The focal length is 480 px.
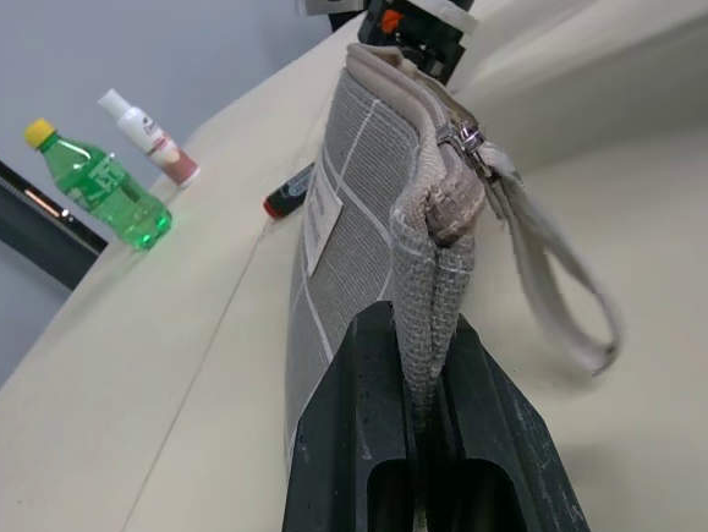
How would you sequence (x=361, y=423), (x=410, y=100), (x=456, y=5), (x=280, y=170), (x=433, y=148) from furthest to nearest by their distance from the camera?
1. (x=280, y=170)
2. (x=456, y=5)
3. (x=410, y=100)
4. (x=433, y=148)
5. (x=361, y=423)

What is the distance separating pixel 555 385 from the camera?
14.7 centimetres

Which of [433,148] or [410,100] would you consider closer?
[433,148]

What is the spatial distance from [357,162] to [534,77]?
0.639 ft

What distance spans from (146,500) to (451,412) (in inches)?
9.60

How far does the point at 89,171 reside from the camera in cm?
51.8

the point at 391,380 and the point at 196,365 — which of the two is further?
the point at 196,365

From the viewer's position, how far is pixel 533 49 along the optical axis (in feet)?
1.018

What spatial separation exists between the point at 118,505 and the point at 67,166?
0.385m

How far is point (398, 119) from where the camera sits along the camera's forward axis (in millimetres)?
119

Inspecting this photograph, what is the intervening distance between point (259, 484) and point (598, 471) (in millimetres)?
137

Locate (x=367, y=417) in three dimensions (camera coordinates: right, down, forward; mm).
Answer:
(2, 19, 61)

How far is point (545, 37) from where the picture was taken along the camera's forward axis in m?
0.312

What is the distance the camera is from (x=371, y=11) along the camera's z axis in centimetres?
28.5

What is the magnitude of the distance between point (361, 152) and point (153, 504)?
0.697ft

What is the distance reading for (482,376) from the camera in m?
0.066

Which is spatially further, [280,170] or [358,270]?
[280,170]

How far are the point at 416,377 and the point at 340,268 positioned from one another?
0.284ft

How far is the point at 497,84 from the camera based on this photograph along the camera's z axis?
1.005 ft

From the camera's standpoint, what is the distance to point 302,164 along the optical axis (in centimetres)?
44.1

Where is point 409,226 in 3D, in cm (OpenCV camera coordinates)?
(0.8, -0.5, 6.7)

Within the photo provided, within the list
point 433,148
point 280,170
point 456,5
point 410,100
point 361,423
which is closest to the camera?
point 361,423

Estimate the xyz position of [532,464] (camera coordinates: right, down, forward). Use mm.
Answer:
(22, 25, 59)
